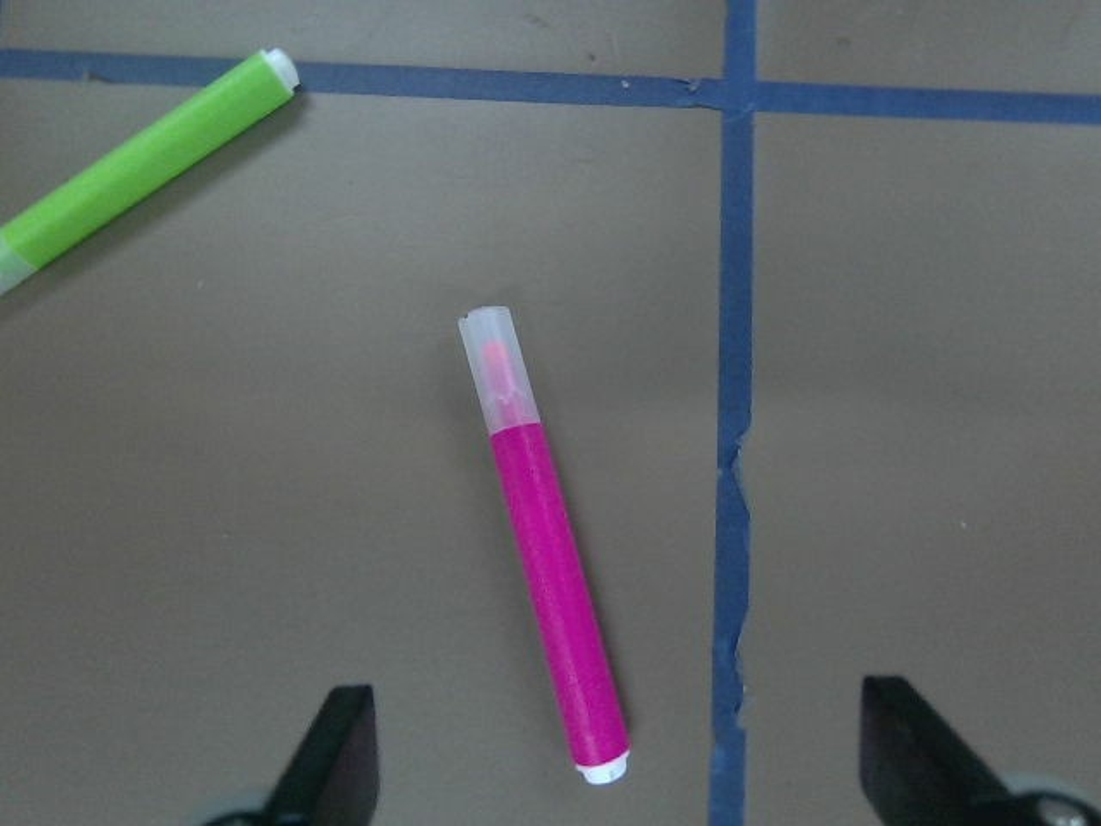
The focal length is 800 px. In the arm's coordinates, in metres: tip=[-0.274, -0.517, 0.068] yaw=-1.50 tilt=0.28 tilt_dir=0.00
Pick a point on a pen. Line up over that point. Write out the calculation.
Pen: at (556, 585)
Where the gripper would land: (595, 662)
Gap right in the image ≈ -0.010 m
Gap up in the image ≈ 0.020 m
Image right, in the arm's axes = (cos(yaw), sin(yaw)) = (cos(-1.50), sin(-1.50)) = (0.071, -0.997)
Image up, in the arm's axes = (-sin(yaw), cos(yaw)) = (0.997, 0.071)
Move = gap right × image right + gap up × image up = -0.010 × (0.071, -0.997) + 0.020 × (0.997, 0.071) = (0.019, 0.011) m
Goal = tip + move = (-0.274, -0.517) + (0.019, 0.011) = (-0.255, -0.506) m
Distance to move = √(0.019² + 0.011²) = 0.022 m
Already lined up (within 0.02 m)? 0.022 ≥ 0.02, so no
